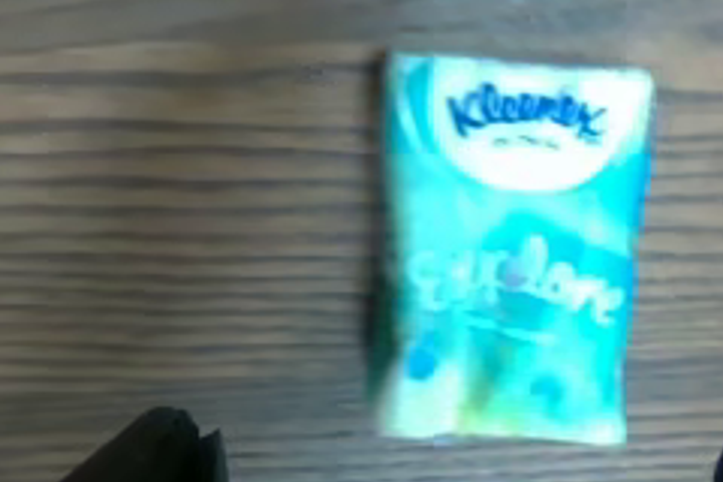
would the teal packet be more than 90 mm across
A. Yes
B. No
B
Before I go further, how long is the teal packet?
A. 12 mm
B. 71 mm
C. 39 mm
D. 22 mm
B
Range to the teal packet?
A. 179 mm
B. 111 mm
A
